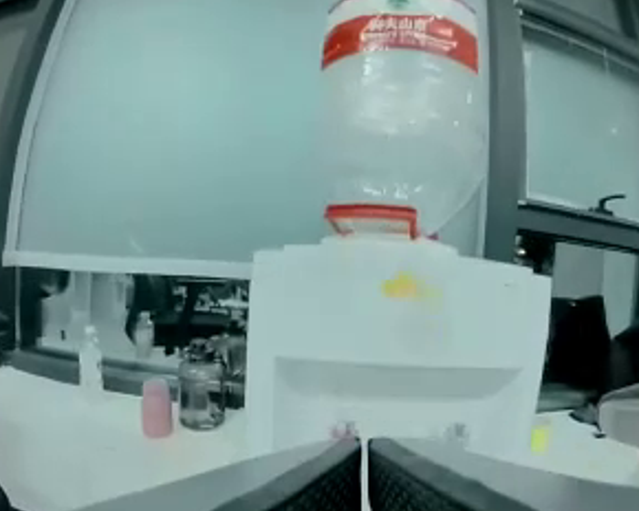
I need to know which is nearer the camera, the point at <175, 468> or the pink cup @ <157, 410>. The point at <175, 468>.
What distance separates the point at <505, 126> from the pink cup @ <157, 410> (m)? 1.248 m.
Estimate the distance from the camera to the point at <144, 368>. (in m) 0.990 m.
